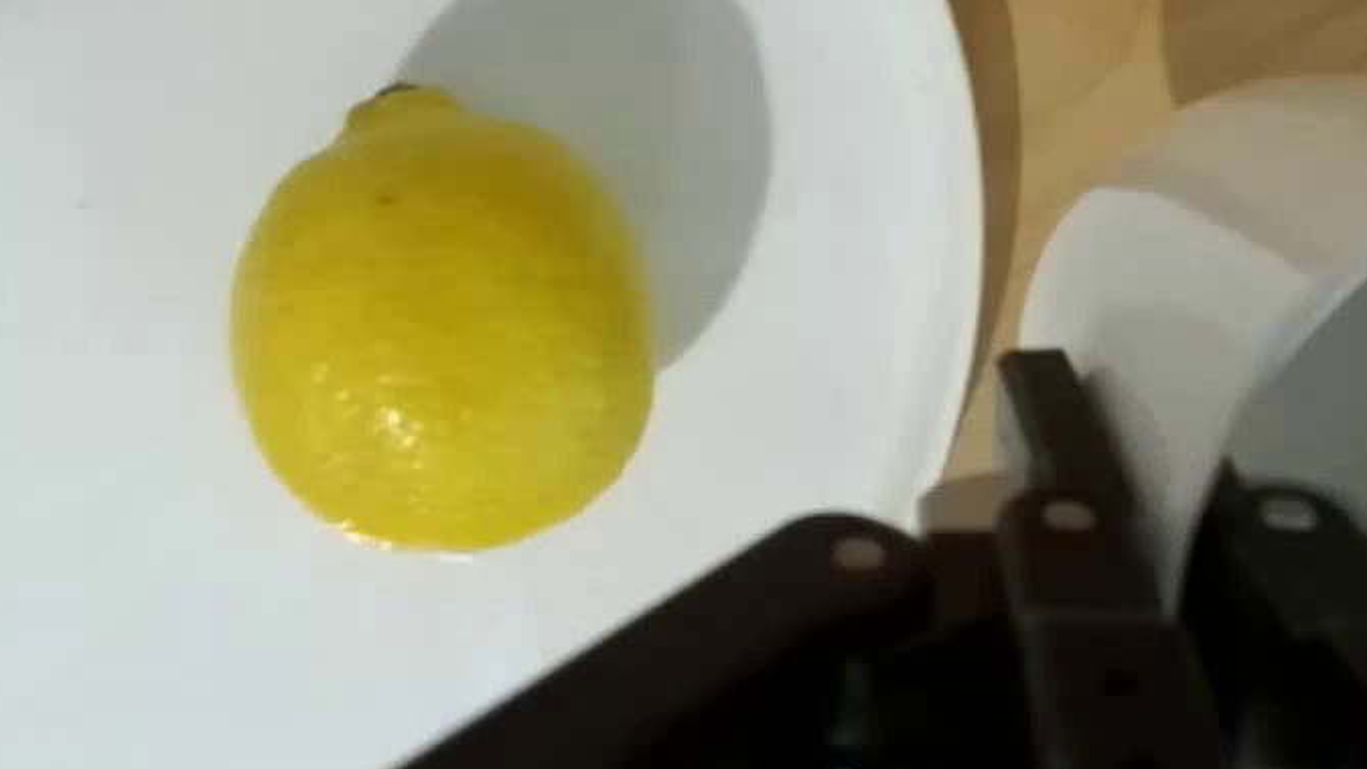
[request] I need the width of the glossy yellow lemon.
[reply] 2.6 in
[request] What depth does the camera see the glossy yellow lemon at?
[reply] 8.6 in
